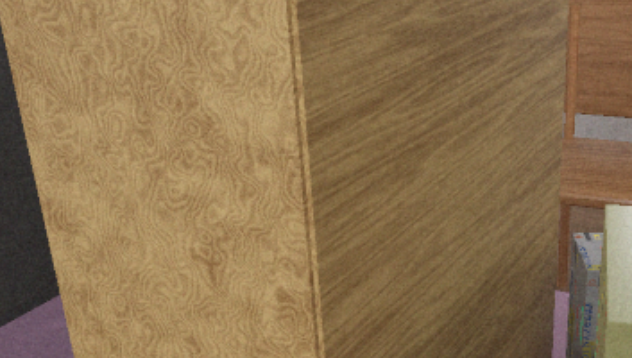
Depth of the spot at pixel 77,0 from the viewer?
509 mm
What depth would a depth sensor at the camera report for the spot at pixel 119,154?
536 mm
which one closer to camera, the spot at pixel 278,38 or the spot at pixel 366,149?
the spot at pixel 278,38
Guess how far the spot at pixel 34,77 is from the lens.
554 mm
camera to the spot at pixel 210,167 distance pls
496 mm
